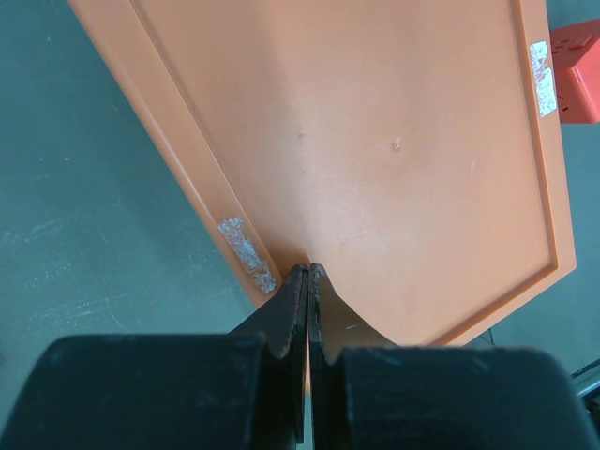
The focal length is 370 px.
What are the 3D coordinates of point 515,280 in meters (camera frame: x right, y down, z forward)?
(0.109, 0.029, 0.188)

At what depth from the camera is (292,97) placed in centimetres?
12.7

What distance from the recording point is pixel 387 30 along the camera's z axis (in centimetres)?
13.3

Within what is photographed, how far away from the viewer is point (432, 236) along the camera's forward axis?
0.536 feet

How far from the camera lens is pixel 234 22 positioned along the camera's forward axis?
0.12 m

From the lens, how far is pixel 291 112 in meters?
0.13

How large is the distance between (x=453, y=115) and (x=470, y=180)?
0.03m

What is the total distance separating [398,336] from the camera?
17.2 centimetres

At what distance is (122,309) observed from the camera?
0.27 m

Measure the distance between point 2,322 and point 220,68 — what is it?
0.819 feet

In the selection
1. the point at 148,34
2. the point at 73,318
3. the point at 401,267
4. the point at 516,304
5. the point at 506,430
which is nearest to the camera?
the point at 506,430

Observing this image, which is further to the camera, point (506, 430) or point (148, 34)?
point (148, 34)

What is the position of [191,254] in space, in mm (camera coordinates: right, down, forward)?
(-85, 22, 276)

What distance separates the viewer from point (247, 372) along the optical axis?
1.33 inches

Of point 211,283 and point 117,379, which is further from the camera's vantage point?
point 211,283

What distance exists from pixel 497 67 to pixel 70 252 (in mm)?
273

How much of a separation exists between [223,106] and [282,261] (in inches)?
2.31
